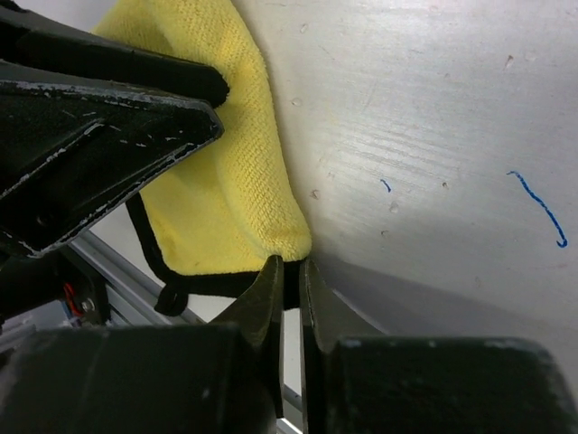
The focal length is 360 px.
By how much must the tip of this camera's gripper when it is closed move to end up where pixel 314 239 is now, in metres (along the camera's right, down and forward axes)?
(0.009, -0.011, 0.000)

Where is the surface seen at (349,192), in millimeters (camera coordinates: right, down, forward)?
(19, -11, 132)

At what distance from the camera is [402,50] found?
104mm

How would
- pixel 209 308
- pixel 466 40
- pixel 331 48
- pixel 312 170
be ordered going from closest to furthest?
pixel 466 40 → pixel 331 48 → pixel 312 170 → pixel 209 308

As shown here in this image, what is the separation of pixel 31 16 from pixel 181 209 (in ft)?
0.31

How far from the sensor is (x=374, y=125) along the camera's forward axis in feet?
0.38

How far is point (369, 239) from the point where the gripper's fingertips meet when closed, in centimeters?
3.6

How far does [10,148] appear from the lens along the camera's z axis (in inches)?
4.36

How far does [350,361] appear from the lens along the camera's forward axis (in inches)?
1.31

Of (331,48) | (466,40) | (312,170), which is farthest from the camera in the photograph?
(312,170)

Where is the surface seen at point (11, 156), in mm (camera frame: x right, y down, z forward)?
(-91, -21, 112)

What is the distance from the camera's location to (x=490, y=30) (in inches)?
3.50

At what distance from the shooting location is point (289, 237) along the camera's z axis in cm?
14.3

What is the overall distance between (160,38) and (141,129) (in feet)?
0.17

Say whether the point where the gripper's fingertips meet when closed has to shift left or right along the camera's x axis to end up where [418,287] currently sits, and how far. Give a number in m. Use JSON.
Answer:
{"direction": "right", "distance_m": 0.045}

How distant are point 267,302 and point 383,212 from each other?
0.180 ft

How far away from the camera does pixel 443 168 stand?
10.7cm

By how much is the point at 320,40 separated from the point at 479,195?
2.86 inches

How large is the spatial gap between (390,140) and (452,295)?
0.181 feet

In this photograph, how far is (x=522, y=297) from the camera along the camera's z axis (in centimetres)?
10.3

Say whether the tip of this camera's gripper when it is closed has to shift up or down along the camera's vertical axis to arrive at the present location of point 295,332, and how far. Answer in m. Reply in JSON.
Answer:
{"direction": "down", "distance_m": 0.037}

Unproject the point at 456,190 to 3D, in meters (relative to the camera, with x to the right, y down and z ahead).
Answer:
(0.048, -0.010, 0.106)

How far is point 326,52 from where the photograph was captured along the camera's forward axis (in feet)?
0.40

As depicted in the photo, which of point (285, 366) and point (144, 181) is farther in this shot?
point (285, 366)

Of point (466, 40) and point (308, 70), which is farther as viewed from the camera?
point (308, 70)

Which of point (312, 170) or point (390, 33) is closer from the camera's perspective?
point (390, 33)

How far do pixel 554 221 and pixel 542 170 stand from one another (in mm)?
14
